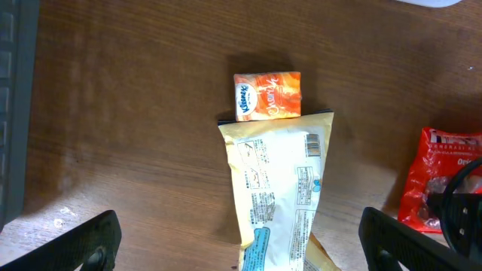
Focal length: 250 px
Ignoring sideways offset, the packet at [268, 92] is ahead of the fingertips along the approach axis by 192 mm.
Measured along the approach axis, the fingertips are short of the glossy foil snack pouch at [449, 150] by 177 mm.
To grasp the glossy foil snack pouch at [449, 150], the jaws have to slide right.
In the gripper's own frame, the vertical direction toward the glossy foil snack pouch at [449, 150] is down.
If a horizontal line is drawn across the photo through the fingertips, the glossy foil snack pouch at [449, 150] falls above it.
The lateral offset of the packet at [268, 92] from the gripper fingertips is 30 mm to the right.
